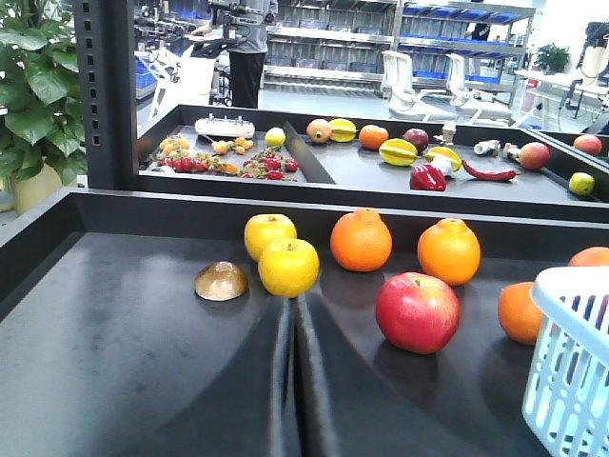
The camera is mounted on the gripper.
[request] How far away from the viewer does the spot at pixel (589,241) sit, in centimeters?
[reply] 83.1
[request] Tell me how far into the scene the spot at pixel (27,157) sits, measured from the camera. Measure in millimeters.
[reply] 1973
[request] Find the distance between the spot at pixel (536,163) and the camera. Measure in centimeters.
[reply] 136.3
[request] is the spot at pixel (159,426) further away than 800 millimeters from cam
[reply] No
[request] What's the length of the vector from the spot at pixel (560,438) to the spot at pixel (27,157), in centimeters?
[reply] 210.1
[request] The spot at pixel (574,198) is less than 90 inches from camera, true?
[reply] Yes
